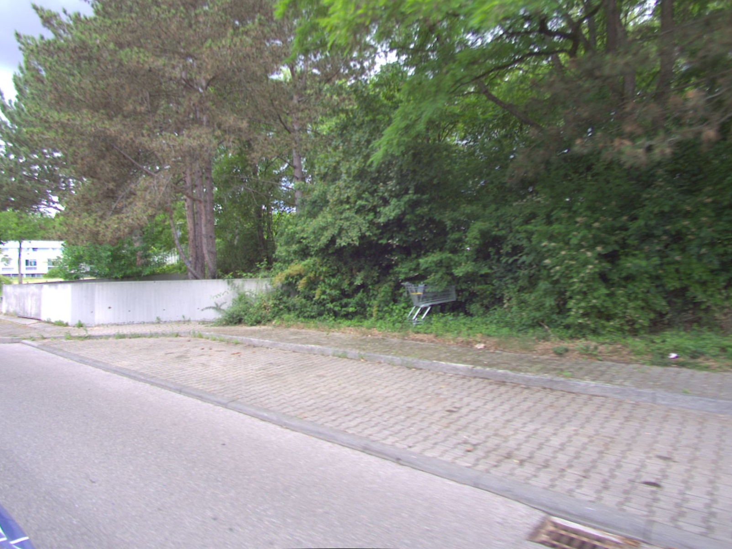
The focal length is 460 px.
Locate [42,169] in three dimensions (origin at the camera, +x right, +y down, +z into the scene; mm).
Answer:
(-18228, -5717, 24820)

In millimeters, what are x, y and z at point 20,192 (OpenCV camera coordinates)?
(-16789, -3876, 21404)

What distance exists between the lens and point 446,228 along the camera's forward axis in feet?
35.9

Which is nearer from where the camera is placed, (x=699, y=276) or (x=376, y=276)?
(x=699, y=276)

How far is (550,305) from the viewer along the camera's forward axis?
26.2 ft

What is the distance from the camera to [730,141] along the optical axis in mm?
6785

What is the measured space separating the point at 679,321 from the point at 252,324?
8.48 metres

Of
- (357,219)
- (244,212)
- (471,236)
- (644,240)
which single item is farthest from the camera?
(244,212)

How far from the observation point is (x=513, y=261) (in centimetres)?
791

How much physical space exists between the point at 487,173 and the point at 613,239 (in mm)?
3222

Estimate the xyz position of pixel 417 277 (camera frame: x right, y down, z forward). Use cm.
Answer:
(117, 8, 1043)

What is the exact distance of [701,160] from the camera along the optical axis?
729 cm

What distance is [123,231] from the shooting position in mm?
10058

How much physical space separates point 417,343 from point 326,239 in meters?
3.01

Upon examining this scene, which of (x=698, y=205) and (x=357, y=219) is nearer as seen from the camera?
(x=698, y=205)

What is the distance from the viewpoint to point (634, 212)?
24.2 ft

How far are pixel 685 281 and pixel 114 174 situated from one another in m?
11.7

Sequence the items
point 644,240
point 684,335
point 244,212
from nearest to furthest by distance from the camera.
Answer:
point 684,335, point 644,240, point 244,212

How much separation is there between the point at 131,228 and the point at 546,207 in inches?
353

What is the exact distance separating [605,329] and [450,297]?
3462mm

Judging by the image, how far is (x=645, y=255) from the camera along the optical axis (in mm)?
6960

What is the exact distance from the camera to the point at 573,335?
293 inches

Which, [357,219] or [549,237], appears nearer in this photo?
[549,237]
